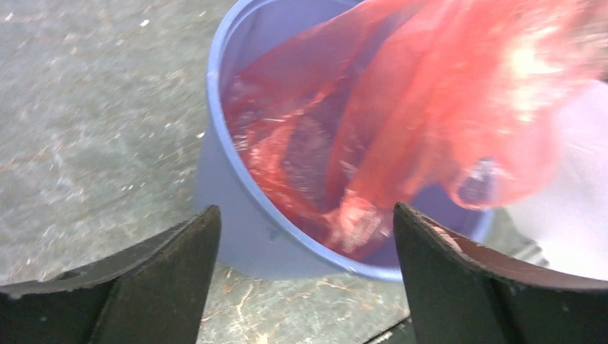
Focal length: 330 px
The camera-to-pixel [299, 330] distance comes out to 42.4cm.
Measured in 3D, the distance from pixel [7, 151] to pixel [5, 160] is 1.1cm.
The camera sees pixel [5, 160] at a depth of 36.0cm.
